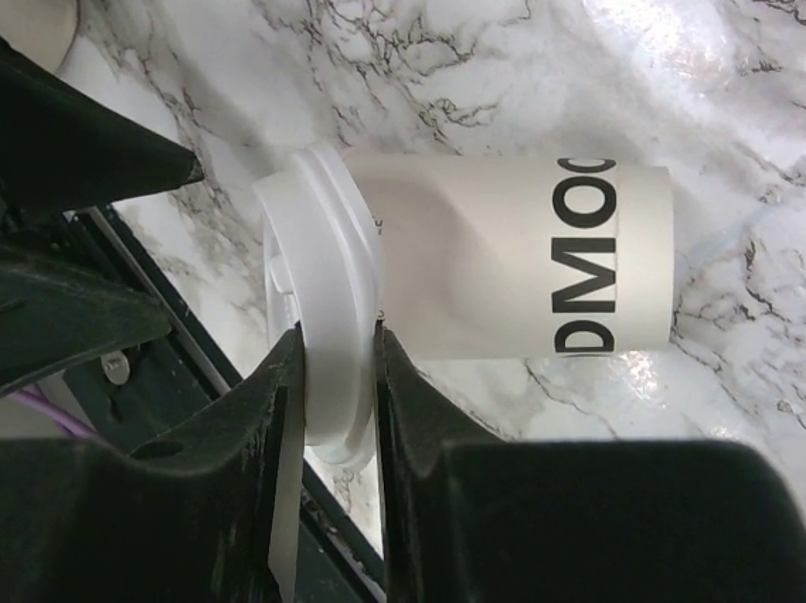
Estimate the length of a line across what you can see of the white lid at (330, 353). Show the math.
True span ≈ 8.5 cm
Edges: (312, 150), (340, 464)
Span in pixels = √((340 - 312)² + (464 - 150)²) = 315 px
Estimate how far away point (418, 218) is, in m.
0.168
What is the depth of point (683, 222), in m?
0.206
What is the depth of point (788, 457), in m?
0.204
